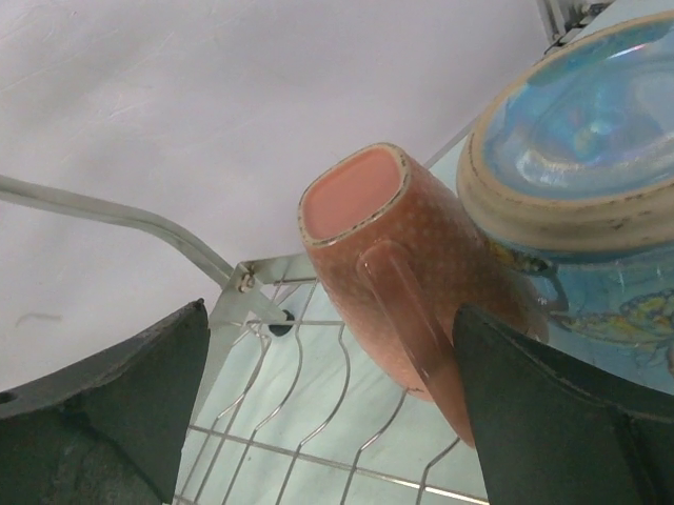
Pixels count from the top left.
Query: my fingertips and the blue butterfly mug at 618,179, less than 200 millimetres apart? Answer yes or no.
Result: Yes.
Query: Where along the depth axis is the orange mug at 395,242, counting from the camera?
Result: Approximately 149 millimetres.
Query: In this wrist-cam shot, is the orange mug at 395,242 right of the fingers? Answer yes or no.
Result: Yes.
